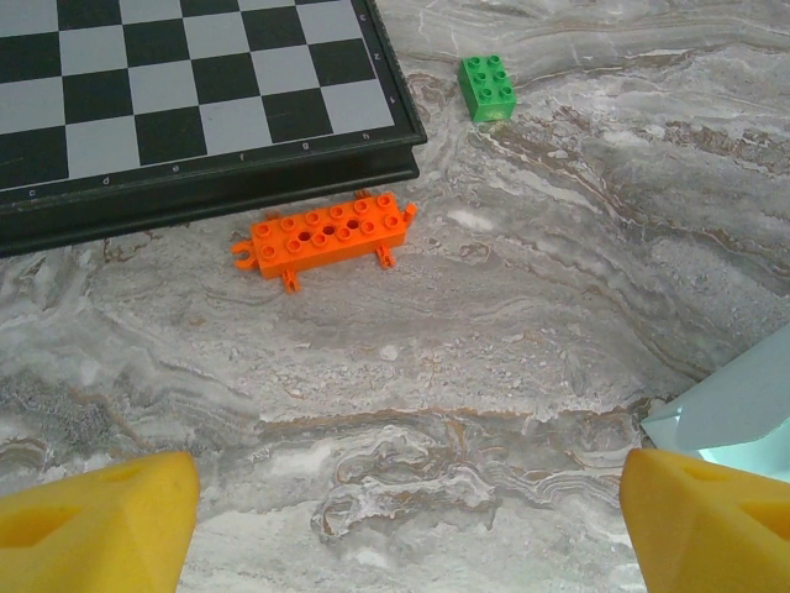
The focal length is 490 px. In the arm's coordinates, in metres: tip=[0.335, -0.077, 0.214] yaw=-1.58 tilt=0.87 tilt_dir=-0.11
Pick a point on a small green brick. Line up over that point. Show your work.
Small green brick: at (489, 95)
Spot straight below the gripper: (370, 502)
Gap right in the image ≈ 0.081 m
Gap up in the image ≈ 0.282 m
Image right, in the arm's axes = (cos(yaw), sin(yaw)) = (cos(-1.58), sin(-1.58)) = (-0.009, -1.000)
Image up, in the arm's axes = (-sin(yaw), cos(yaw)) = (1.000, -0.009)
Move = gap right · image right + gap up · image up = 0.081 · (-0.009, -1.000) + 0.282 · (1.000, -0.009) = (0.281, -0.084) m
Target = tip + move = (0.335, -0.077) + (0.281, -0.084) = (0.616, -0.161) m
Length of the move = √(0.281² + (-0.084)²) = 0.293 m
Lined up to begin with (within 0.02 m)? 0.293 ≥ 0.02, so no
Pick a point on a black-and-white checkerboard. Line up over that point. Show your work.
Black-and-white checkerboard: at (119, 87)
Spot straight below the gripper: (370, 502)
Gap right in the image ≈ -0.170 m
Gap up in the image ≈ 0.245 m
Image right, in the arm's axes = (cos(yaw), sin(yaw)) = (cos(-1.58), sin(-1.58)) = (-0.009, -1.000)
Image up, in the arm's axes = (-sin(yaw), cos(yaw)) = (1.000, -0.009)
Move = gap right · image right + gap up · image up = -0.170 · (-0.009, -1.000) + 0.245 · (1.000, -0.009) = (0.247, 0.168) m
Target = tip + move = (0.335, -0.077) + (0.247, 0.168) = (0.582, 0.091) m
Length of the move = √(0.247² + 0.168²) = 0.299 m
Lined up to begin with (within 0.02 m)? 0.299 ≥ 0.02, so no
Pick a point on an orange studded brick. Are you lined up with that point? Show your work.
Orange studded brick: at (289, 246)
Spot straight below the gripper: (370, 502)
Gap right in the image ≈ -0.055 m
Gap up in the image ≈ 0.147 m
Image right, in the arm's axes = (cos(yaw), sin(yaw)) = (cos(-1.58), sin(-1.58)) = (-0.009, -1.000)
Image up, in the arm's axes = (-sin(yaw), cos(yaw)) = (1.000, -0.009)
Move = gap right · image right + gap up · image up = -0.055 · (-0.009, -1.000) + 0.147 · (1.000, -0.009) = (0.147, 0.054) m
Target = tip + move = (0.335, -0.077) + (0.147, 0.054) = (0.482, -0.023) m
Length of the move = √(0.147² + 0.054²) = 0.157 m
Lined up (within 0.02 m)? 0.157 ≥ 0.02, so no
